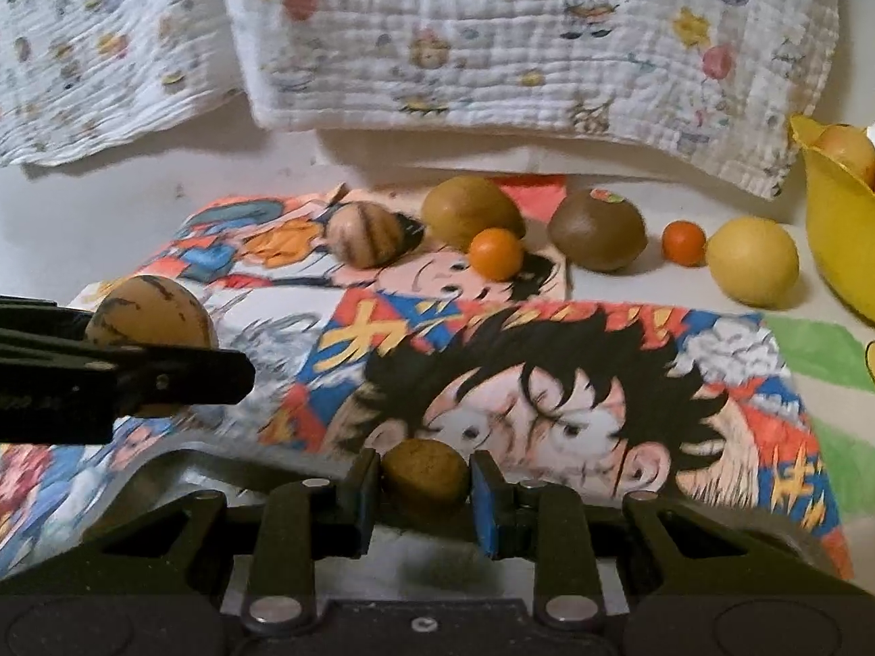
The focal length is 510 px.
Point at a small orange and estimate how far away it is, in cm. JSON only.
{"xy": [495, 253], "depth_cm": 31.5}
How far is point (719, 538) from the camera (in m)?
0.070
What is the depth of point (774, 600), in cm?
4.9
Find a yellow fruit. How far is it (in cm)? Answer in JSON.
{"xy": [751, 255], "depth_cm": 25.4}
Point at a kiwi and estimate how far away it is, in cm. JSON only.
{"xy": [596, 228], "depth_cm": 30.3}
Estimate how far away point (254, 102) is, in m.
0.348
